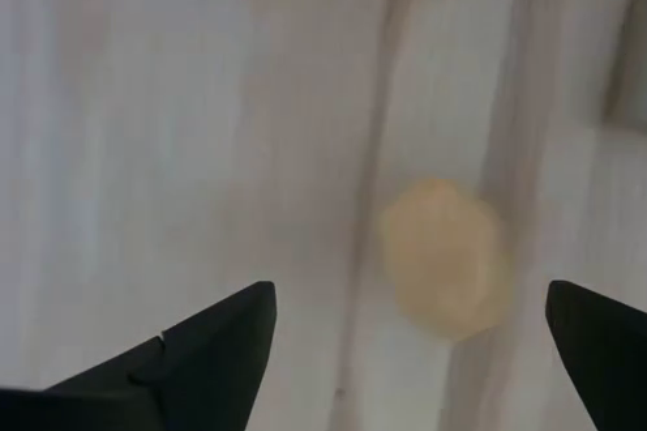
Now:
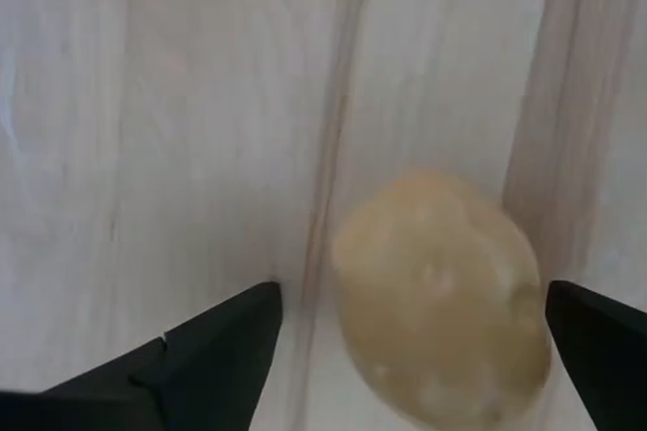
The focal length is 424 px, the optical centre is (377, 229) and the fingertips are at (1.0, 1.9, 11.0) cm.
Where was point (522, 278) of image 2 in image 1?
[498, 251]
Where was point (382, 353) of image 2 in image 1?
[407, 293]
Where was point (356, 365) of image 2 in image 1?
[392, 297]
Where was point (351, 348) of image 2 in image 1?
[388, 287]
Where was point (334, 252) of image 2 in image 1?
[376, 225]
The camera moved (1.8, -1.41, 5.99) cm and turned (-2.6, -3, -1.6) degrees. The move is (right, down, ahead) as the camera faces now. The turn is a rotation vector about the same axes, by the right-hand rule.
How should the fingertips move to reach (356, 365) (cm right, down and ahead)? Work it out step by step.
Match in image 1: (392, 297)
Lens distortion: small
Without the rotation = (392, 297) rotated by (2.6, 3, 1.6) degrees = (412, 278)
Parallax in y = 278 - 365 = -87 px
Pixels from centre = 278 - 229 = 49 px
Depth = (focal length * move down - pixels from centre * move ahead) / parallax = (424 * (-1.41) - 49 * 5.99) / (-87) = (-597.84 - 293.51) / (-87) = -891.35 / (-87) = 10.2 cm
Right of the camera = (x - centre x) * depth / focal length = (356 - 377) * 10.2 / 424 = -0.5 cm
Down from the camera = (y - centre y) * depth / focal length = (365 - 229) * 10.2 / 424 = 3.3 cm
Offset = (right, down, depth) - fingertips = (-0.5, 3.3, 10.2) - (1.0, 1.9, 11.0) = (-1.5, 1.4, -0.8) cm
Between the fingers? maybe
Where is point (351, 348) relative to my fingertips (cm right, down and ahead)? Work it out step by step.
Match in image 1: (388, 287)
Lens distortion: small
Without the rotation = (388, 287) rotated by (2.6, 3, 1.6) degrees = (409, 268)
Parallax in y = 268 - 348 = -80 px
Pixels from centre = 268 - 229 = 39 px
Depth = (focal length * move down - pixels from centre * move ahead) / parallax = (424 * (-1.41) - 39 * 5.99) / (-80) = (-597.84 - 233.61) / (-80) = -831.45 / (-80) = 10.4 cm
Right of the camera = (x - centre x) * depth / focal length = (351 - 377) * 10.4 / 424 = -0.6 cm
Down from the camera = (y - centre y) * depth / focal length = (348 - 229) * 10.4 / 424 = 2.9 cm
Offset = (right, down, depth) - fingertips = (-0.6, 2.9, 10.4) - (1.0, 1.9, 11.0) = (-1.6, 1.0, -0.6) cm
Between the fingers? yes
